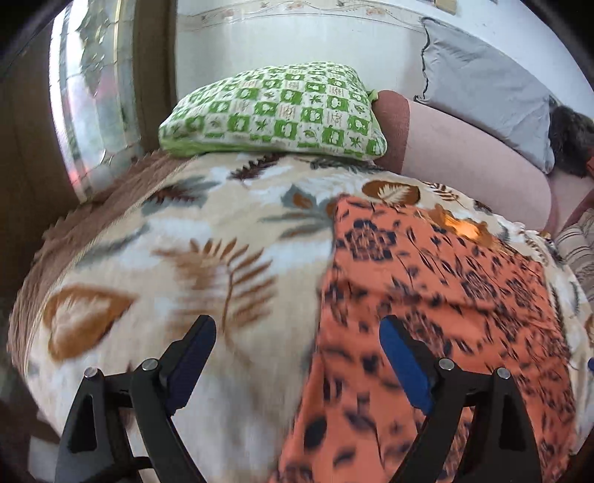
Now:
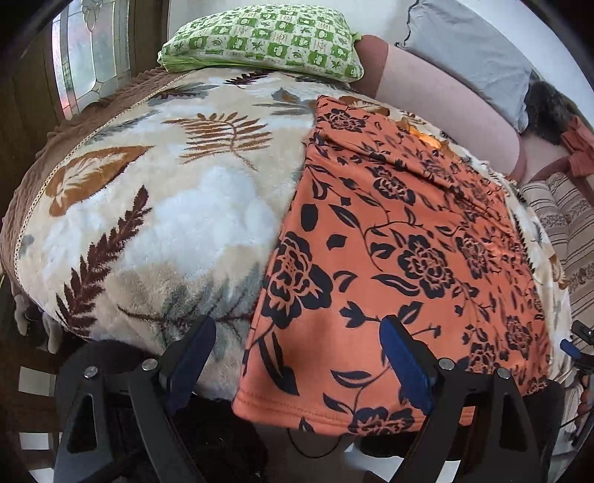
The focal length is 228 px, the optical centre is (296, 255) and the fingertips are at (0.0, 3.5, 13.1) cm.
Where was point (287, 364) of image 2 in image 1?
out of view
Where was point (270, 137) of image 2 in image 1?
[274, 291]
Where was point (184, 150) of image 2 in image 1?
[170, 315]
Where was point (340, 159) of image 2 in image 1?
[363, 324]
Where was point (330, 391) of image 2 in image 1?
out of view
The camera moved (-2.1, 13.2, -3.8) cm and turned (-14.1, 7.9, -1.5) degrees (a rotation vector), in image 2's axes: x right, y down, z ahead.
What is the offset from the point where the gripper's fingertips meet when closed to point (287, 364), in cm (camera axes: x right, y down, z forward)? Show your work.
In image 1: out of view, so can't triangulate
Estimated depth: about 14.6 cm
Right of the camera: about -0.6 cm
Down from the camera: about 7.6 cm
From the fingertips = (right, down, depth) - fingertips = (-0.6, 7.6, 14.6) - (0.0, 3.5, 13.1) = (-0.6, 4.1, 1.5) cm
Would the fingertips close on that exact spot? no
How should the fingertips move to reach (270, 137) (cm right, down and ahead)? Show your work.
In image 1: (274, 291)
Lens distortion: too large to triangulate
Estimated depth: about 27.2 cm
Right of the camera: about -3.5 cm
Down from the camera: about -15.5 cm
From the fingertips = (right, down, depth) - fingertips = (-3.5, -15.5, 27.2) - (0.0, 3.5, 13.1) = (-3.5, -19.0, 14.1) cm
Would the fingertips close on that exact spot? no
